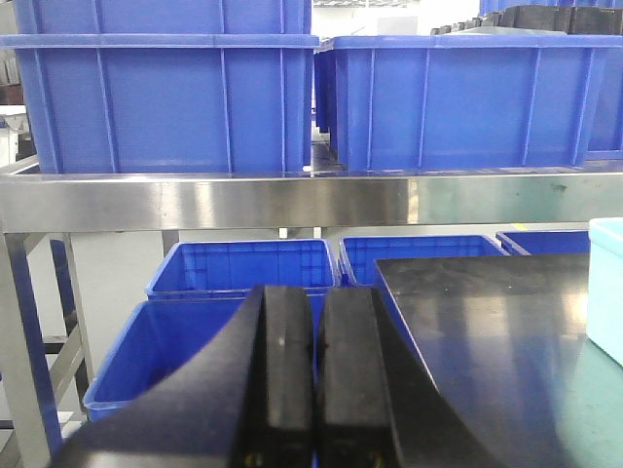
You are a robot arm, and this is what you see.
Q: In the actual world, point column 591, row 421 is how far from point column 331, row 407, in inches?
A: About 13.0 inches.
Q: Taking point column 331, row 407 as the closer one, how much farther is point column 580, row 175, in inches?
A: My estimate is 19.3 inches.
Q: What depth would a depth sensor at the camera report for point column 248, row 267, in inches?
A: 54.0 inches or so.
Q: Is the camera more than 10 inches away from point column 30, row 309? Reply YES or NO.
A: YES
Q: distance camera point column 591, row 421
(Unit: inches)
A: The depth is 12.8 inches.
